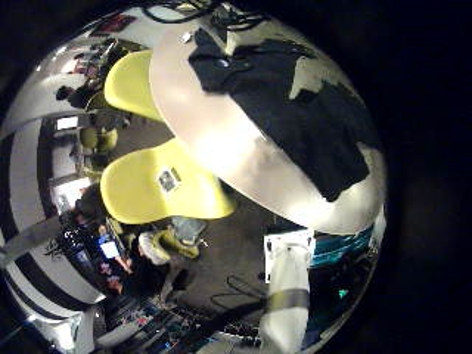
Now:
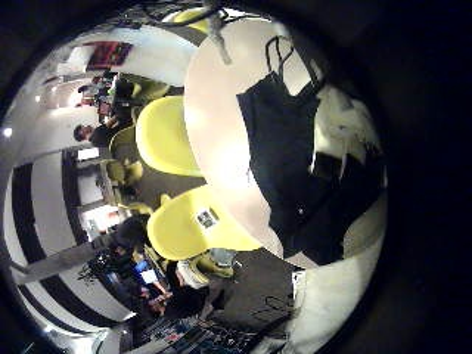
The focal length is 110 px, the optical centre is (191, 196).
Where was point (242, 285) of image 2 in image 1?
[205, 265]
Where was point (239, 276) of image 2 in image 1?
[203, 256]
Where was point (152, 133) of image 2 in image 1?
[120, 75]
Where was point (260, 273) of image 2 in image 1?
[225, 255]
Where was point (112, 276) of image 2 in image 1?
[82, 255]
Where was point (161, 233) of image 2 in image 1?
[114, 190]
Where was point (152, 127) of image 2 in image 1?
[122, 71]
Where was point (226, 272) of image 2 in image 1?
[191, 251]
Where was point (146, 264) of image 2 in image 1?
[108, 237]
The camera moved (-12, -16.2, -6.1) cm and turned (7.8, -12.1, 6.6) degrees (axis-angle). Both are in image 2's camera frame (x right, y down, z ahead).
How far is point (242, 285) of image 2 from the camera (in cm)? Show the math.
Same point in image 1: (205, 265)
Lens distortion: too large to triangulate
Depth ≈ 127.5 cm
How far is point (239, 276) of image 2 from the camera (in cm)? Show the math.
Same point in image 1: (203, 256)
Lens distortion: too large to triangulate
Depth ≈ 128.3 cm
